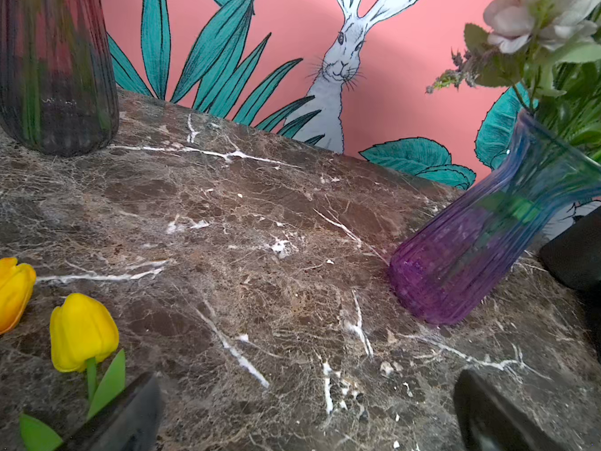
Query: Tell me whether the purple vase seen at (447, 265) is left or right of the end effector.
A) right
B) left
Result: A) right
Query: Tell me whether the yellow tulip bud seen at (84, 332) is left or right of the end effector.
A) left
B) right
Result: A) left
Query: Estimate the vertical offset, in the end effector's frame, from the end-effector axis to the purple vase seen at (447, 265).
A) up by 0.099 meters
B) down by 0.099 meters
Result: B) down by 0.099 meters
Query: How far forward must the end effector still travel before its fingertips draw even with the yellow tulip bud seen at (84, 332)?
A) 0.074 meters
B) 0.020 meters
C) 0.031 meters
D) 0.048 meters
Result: A) 0.074 meters
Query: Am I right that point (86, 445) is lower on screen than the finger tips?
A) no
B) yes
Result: B) yes
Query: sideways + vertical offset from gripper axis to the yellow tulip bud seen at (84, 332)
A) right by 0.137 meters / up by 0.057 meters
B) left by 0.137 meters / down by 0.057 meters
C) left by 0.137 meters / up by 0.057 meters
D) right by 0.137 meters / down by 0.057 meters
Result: B) left by 0.137 meters / down by 0.057 meters
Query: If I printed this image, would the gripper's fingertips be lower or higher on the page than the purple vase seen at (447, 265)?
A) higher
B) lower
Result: B) lower
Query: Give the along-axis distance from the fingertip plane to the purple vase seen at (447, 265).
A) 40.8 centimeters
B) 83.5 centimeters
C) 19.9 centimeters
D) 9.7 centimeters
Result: C) 19.9 centimeters
